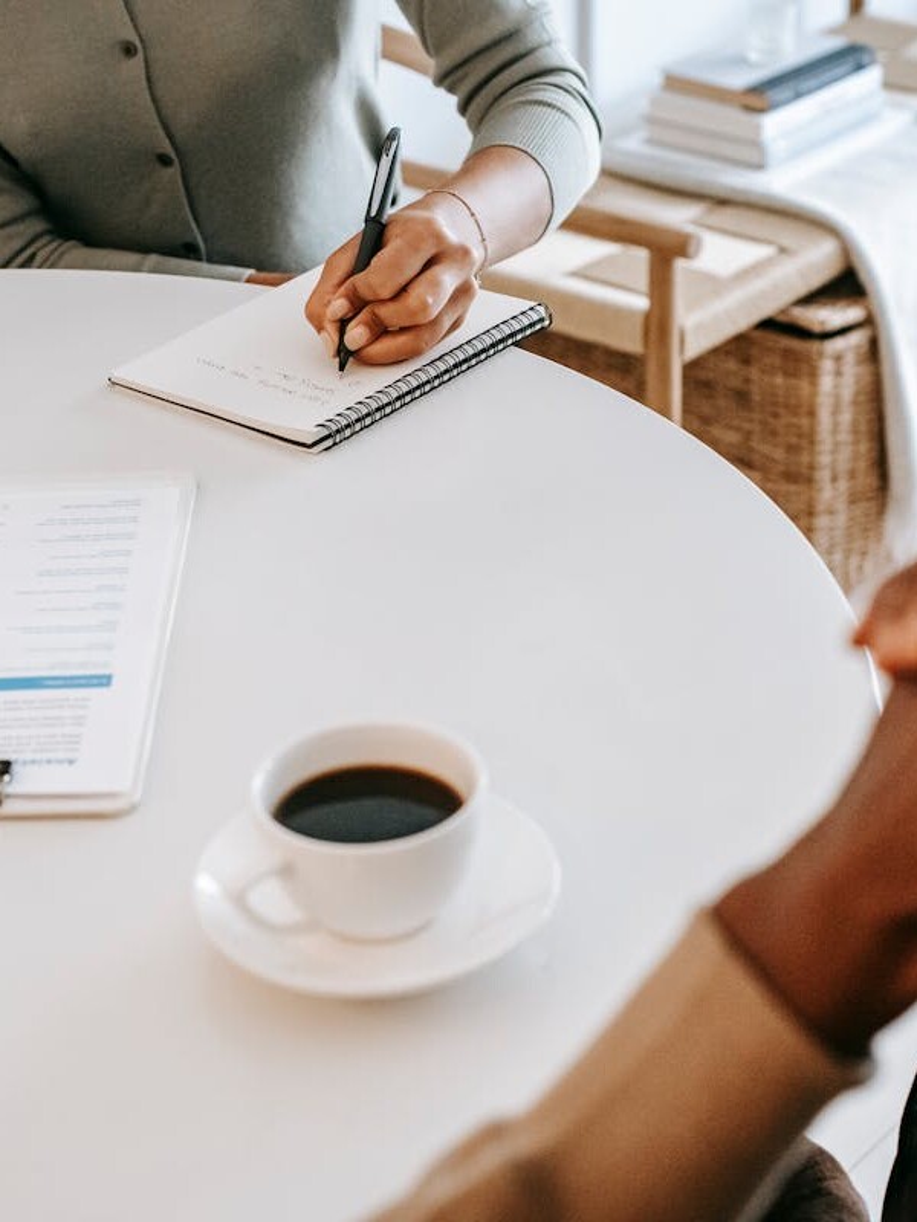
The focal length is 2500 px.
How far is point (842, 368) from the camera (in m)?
1.939
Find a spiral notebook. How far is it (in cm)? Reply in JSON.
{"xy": [301, 370], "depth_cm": 125.9}
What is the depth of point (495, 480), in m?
1.166
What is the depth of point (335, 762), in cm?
92.5
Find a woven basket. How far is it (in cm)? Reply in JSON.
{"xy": [784, 414], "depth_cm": 195.9}
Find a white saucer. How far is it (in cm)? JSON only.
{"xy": [405, 961], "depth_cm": 90.2}
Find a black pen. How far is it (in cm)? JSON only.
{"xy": [375, 225], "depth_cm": 127.8}
